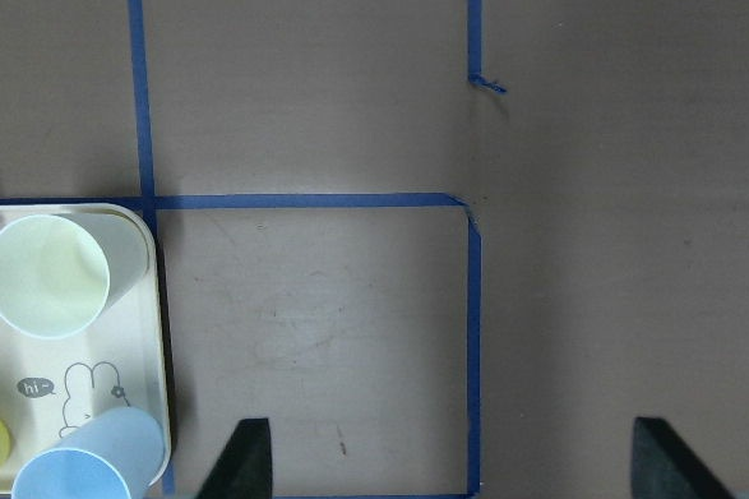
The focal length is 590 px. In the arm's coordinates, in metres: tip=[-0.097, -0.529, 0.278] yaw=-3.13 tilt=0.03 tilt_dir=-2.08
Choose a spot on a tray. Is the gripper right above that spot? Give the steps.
Tray: pixel (58, 383)
Where the gripper would land: (424, 262)
Error right in the image: about -0.283 m
Error up in the image: about -0.089 m
Image right, in the arm's axes = (cos(yaw), sin(yaw)) = (cos(-3.13), sin(-3.13)) = (-1.000, -0.012)
Image up, in the arm's axes = (-sin(yaw), cos(yaw)) = (0.012, -1.000)
Move = error right * image right + error up * image up = -0.283 * (-1.000, -0.012) + (-0.089) * (0.012, -1.000) = (0.282, 0.092) m
Target = tip + move = (-0.097, -0.529) + (0.282, 0.092) = (0.185, -0.437) m
Length of the move = sqrt(0.282^2 + 0.092^2) = 0.297 m
Lined up (within 0.02 m)? 0.297 >= 0.02, so no
